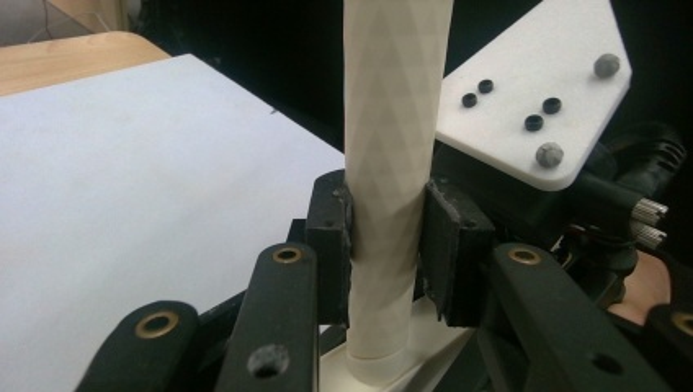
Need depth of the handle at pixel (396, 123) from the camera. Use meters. Close to 0.082 meters.
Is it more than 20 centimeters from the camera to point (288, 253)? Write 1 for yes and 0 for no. 0
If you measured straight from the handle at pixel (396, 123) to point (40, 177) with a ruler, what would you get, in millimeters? approx 266 millimeters
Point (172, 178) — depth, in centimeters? About 27.1 centimeters from the camera.
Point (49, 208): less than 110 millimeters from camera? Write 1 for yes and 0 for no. 0
